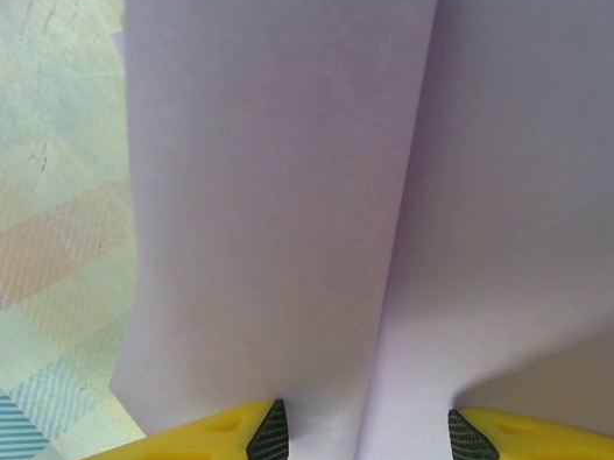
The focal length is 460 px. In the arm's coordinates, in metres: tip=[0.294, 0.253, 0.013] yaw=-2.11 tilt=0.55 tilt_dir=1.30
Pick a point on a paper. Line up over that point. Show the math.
Paper: pixel (293, 202)
Spot straight below the gripper: (386, 404)
Error right in the picture: about -0.018 m
Error up in the picture: about 0.044 m
Picture right, in the arm's axes = (cos(yaw), sin(yaw)) = (cos(-2.11), sin(-2.11)) = (-0.513, -0.858)
Picture up, in the arm's axes = (-sin(yaw), cos(yaw)) = (0.858, -0.513)
Move = error right * picture right + error up * picture up = -0.018 * (-0.513, -0.858) + 0.044 * (0.858, -0.513) = (0.047, -0.007) m
New position = tip + move = (0.294, 0.253) + (0.047, -0.007) = (0.341, 0.246) m
Length of the move = sqrt(0.047^2 + (-0.007)^2) = 0.048 m
Already lined up (within 0.02 m)? 0.048 >= 0.02, so no
